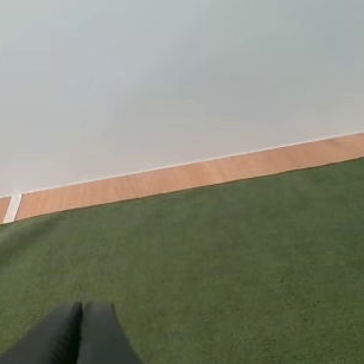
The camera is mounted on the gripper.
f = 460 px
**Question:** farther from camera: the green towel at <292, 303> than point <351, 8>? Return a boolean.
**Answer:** false

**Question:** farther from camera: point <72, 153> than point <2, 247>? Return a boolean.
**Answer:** true

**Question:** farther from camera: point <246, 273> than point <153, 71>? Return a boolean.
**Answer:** false

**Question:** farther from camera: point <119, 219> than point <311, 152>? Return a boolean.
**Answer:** false

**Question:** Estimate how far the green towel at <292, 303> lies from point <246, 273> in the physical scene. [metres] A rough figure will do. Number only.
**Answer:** 0.04

